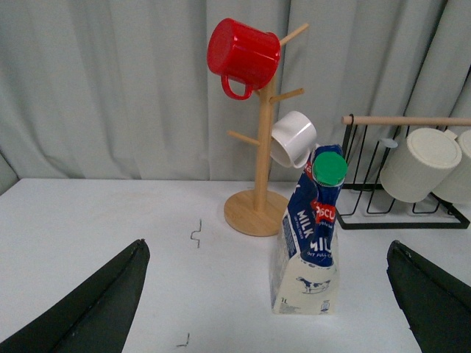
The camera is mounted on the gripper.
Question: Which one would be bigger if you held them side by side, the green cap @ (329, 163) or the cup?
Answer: The cup.

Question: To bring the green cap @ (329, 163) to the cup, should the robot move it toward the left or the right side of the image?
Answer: Left.

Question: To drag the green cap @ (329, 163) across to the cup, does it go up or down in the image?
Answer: Up.

